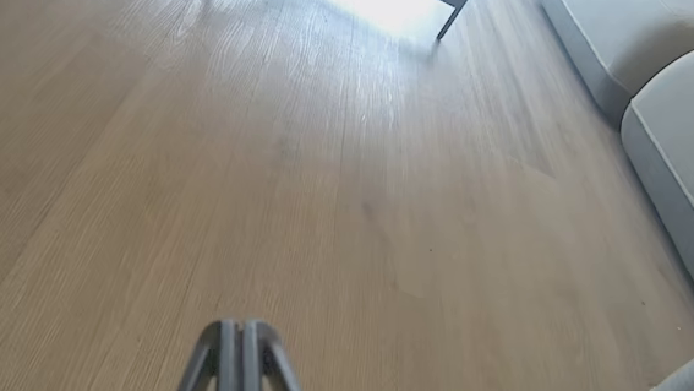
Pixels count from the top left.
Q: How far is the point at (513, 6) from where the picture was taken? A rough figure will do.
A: about 237cm
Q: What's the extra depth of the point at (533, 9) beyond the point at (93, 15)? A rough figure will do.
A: about 144cm
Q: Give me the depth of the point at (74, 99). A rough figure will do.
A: about 85cm
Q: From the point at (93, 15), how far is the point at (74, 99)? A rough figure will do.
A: about 26cm
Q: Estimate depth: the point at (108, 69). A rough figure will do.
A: about 94cm
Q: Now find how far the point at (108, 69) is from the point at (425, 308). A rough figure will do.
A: about 62cm
